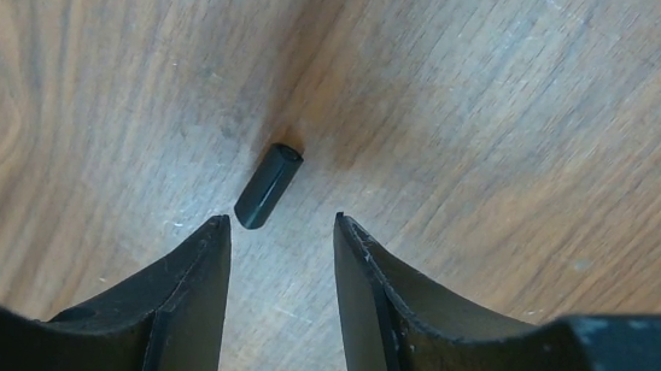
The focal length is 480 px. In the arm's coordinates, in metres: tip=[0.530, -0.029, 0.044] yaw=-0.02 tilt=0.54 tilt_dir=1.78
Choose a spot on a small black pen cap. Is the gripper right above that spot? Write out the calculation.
Small black pen cap: pixel (269, 184)
Where the gripper would land: (289, 196)
Gap right in the image ≈ -0.006 m
Gap up in the image ≈ 0.008 m
Image right, in the arm's axes = (cos(yaw), sin(yaw)) = (cos(-0.02), sin(-0.02)) = (1.000, -0.020)
Image up, in the arm's axes = (-sin(yaw), cos(yaw)) = (0.020, 1.000)
Move = gap right × image right + gap up × image up = -0.006 × (1.000, -0.020) + 0.008 × (0.020, 1.000) = (-0.006, 0.008) m
New position = tip + move = (0.530, -0.029) + (-0.006, 0.008) = (0.524, -0.021) m
Distance to move = √((-0.006)² + 0.008²) = 0.010 m
Lined up (within 0.02 m)? 0.010 < 0.02, so yes
